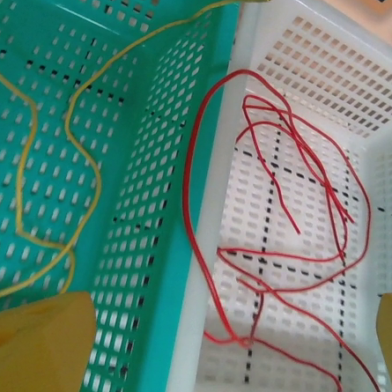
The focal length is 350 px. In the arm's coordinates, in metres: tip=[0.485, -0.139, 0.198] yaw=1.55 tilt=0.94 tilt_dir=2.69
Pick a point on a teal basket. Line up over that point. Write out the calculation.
Teal basket: pixel (3, 22)
Where the gripper would land: (140, 310)
Gap right in the image ~ -0.102 m
Gap up in the image ~ 0.209 m
Image right, in the arm's axes = (cos(yaw), sin(yaw)) = (cos(1.55), sin(1.55)) = (0.021, 1.000)
Image up, in the arm's axes = (-sin(yaw), cos(yaw)) = (-1.000, 0.021)
Move = gap right * image right + gap up * image up = -0.102 * (0.021, 1.000) + 0.209 * (-1.000, 0.021) = (-0.211, -0.098) m
Goal = tip + move = (0.485, -0.139) + (-0.211, -0.098) = (0.274, -0.237) m
Length of the move = sqrt((-0.211)**2 + (-0.098)**2) = 0.233 m
Lined up to begin with (within 0.02 m)? 0.233 >= 0.02, so no
